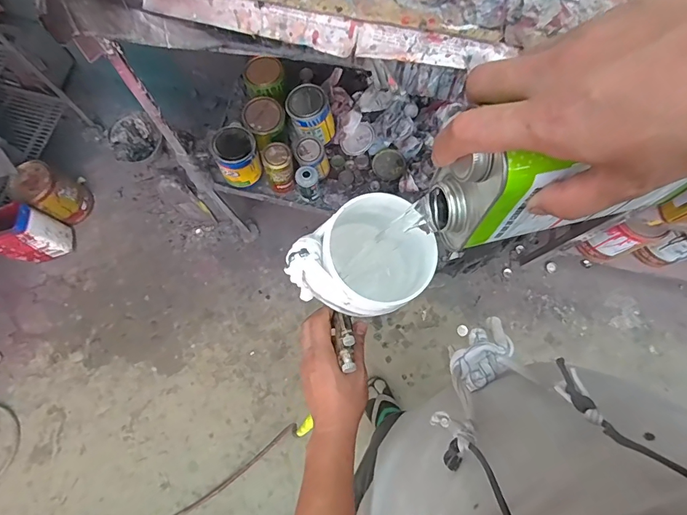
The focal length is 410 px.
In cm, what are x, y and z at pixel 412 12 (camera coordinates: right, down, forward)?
(8.1, -28.7, 48.5)

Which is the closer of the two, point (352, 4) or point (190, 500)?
point (352, 4)

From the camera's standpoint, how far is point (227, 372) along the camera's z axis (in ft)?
4.494

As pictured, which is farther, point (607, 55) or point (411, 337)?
point (411, 337)

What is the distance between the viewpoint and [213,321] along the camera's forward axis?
4.671 ft

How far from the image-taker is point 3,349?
4.685 ft

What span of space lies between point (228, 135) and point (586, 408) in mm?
927

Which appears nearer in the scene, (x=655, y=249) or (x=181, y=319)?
(x=655, y=249)

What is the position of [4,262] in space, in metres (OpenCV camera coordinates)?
(-1.242, 0.019, 1.513)

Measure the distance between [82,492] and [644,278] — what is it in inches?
79.11

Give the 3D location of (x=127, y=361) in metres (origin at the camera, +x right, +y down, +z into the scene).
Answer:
(-0.733, 0.354, 1.404)

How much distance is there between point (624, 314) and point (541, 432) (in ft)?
4.645

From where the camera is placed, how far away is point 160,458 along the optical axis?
1.293 m

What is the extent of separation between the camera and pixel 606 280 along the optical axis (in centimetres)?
145.3

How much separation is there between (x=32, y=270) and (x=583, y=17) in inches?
70.34

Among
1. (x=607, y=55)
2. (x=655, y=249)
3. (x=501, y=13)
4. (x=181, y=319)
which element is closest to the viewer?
(x=607, y=55)

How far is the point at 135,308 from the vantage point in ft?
4.763

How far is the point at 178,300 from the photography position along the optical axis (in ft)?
4.726

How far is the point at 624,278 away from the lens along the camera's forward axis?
1465mm

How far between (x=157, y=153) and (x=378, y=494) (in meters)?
1.118

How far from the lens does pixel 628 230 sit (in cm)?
104.3

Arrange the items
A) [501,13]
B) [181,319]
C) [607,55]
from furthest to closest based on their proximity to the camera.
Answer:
[181,319], [501,13], [607,55]

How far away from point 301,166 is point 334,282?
0.717 metres
